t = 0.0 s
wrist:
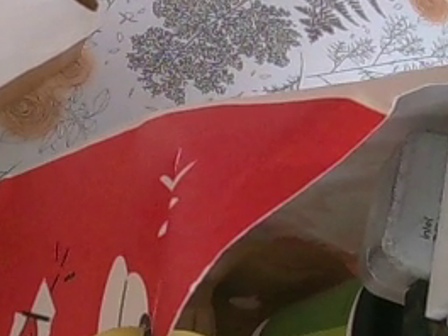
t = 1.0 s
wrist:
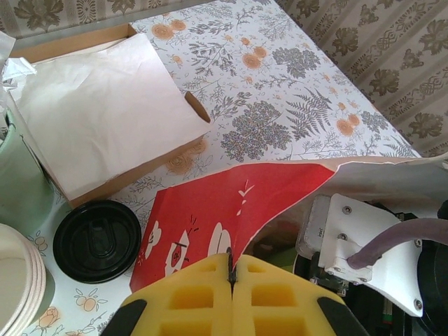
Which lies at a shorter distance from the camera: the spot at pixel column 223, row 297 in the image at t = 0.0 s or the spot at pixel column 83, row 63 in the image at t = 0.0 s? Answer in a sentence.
Out of the spot at pixel column 223, row 297 in the image at t = 0.0 s and the spot at pixel column 83, row 63 in the image at t = 0.0 s, closest to the camera is the spot at pixel column 223, row 297 in the image at t = 0.0 s.
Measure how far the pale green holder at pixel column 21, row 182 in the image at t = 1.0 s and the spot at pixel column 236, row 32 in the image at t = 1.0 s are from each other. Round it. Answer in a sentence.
The distance of the pale green holder at pixel column 21, row 182 in the image at t = 1.0 s from the spot at pixel column 236, row 32 in the image at t = 1.0 s is about 20 inches.
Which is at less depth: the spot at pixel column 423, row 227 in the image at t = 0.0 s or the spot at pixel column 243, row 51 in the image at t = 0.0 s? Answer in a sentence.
For the spot at pixel column 423, row 227 in the image at t = 0.0 s versus the spot at pixel column 243, row 51 in the image at t = 0.0 s, closer to the camera is the spot at pixel column 423, row 227 in the image at t = 0.0 s.
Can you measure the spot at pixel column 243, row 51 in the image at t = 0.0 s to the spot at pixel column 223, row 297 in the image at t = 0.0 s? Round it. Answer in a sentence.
Going straight from the spot at pixel column 243, row 51 in the image at t = 0.0 s to the spot at pixel column 223, row 297 in the image at t = 0.0 s covers 8 inches.
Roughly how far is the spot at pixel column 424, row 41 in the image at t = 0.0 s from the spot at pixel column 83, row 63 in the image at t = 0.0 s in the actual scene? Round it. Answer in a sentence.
A string stretched from the spot at pixel column 424, row 41 in the image at t = 0.0 s to the spot at pixel column 83, row 63 in the image at t = 0.0 s would measure 12 inches.
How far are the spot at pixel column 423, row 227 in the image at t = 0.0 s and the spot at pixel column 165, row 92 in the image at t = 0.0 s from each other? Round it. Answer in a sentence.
A straight line from the spot at pixel column 423, row 227 in the image at t = 0.0 s to the spot at pixel column 165, row 92 in the image at t = 0.0 s would be 12 inches long.
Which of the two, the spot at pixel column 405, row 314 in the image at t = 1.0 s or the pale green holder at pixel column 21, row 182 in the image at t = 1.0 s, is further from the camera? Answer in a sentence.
Of the two, the spot at pixel column 405, row 314 in the image at t = 1.0 s and the pale green holder at pixel column 21, row 182 in the image at t = 1.0 s, the farther is the pale green holder at pixel column 21, row 182 in the image at t = 1.0 s.
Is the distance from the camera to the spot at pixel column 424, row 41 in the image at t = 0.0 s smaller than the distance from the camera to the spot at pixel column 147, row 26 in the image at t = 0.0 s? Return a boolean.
False
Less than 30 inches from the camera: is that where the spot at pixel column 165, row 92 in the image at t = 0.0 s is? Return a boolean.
True
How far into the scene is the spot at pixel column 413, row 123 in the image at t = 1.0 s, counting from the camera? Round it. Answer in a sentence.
Seen from the camera, the spot at pixel column 413, row 123 in the image at t = 1.0 s lies at a depth of 26 inches.
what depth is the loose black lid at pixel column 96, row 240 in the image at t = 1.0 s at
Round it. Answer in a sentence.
The distance between the camera and the loose black lid at pixel column 96, row 240 in the image at t = 1.0 s comes out to 12 inches.
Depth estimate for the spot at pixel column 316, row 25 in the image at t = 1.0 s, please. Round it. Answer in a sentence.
Seen from the camera, the spot at pixel column 316, row 25 in the image at t = 1.0 s lies at a depth of 28 inches.
